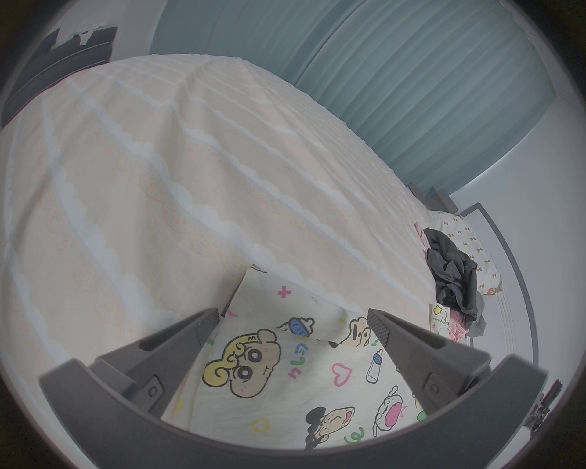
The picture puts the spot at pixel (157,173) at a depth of 10 cm.
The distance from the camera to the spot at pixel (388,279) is 21 cm.
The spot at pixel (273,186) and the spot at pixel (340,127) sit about 70 cm from each other.
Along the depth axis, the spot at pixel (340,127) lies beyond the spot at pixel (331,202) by 42 cm.
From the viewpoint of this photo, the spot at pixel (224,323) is 8 cm away.
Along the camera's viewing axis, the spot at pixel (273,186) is 17 cm out.
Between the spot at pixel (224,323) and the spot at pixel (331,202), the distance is 20 cm.
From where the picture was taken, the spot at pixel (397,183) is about 72 cm away.
